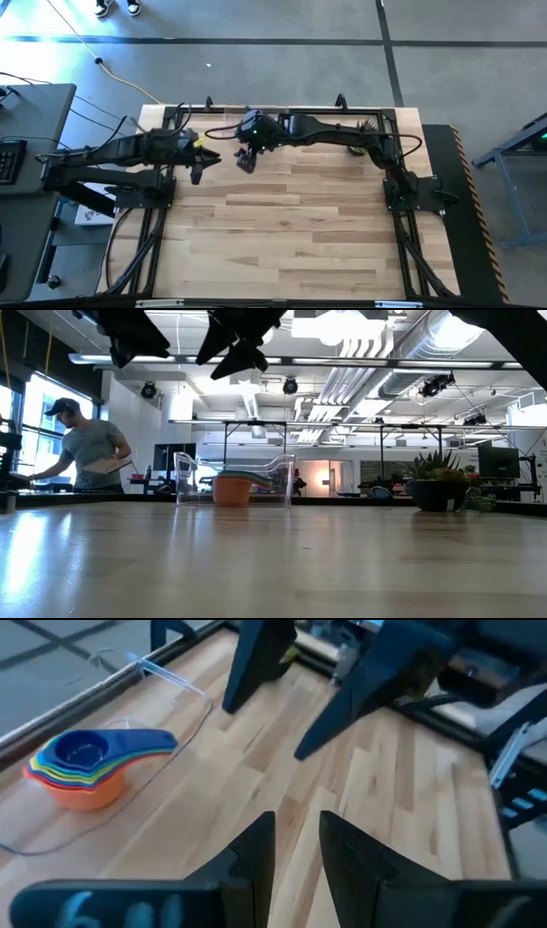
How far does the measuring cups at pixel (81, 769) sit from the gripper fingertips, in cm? 27.6
